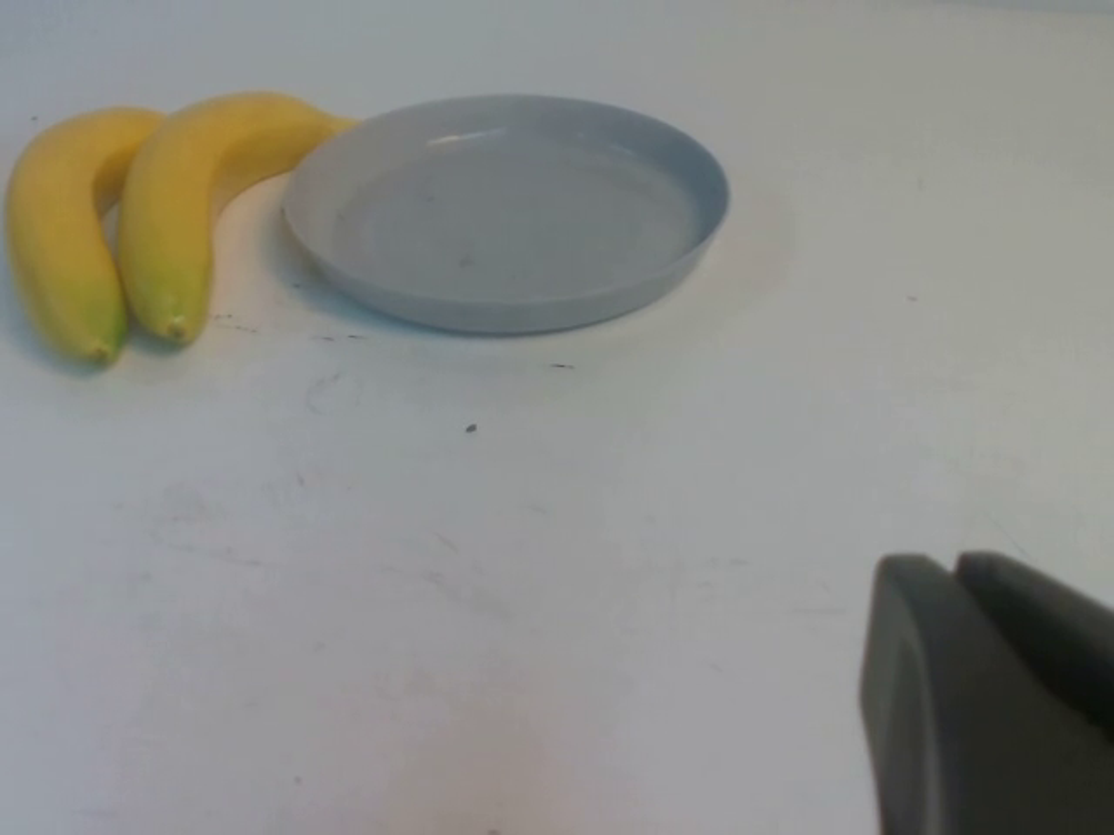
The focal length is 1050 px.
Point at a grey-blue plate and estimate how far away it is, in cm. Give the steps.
Position in the image: (505, 209)
Opposite edges: (284, 215), (724, 215)
Size in pixels = 724 - 284 = 440 px
Real size: about 18.5 cm
Depth = focal length * real size / size in pixels = 1050 * 18.5 / 440 = 44.1 cm
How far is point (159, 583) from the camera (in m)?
0.31
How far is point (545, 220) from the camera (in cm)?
46.2
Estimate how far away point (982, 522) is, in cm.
33.0
